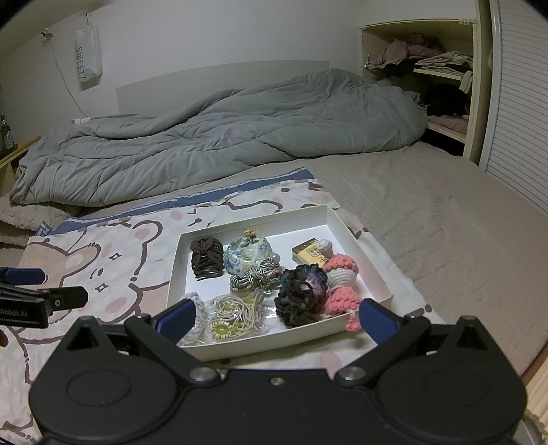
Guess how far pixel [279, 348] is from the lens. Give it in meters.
0.323 metres
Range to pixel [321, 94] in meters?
1.042 metres
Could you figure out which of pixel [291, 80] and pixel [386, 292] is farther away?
pixel [291, 80]
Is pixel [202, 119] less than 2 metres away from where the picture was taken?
yes
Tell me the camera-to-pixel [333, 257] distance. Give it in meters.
0.367 metres
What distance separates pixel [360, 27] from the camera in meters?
1.050 metres
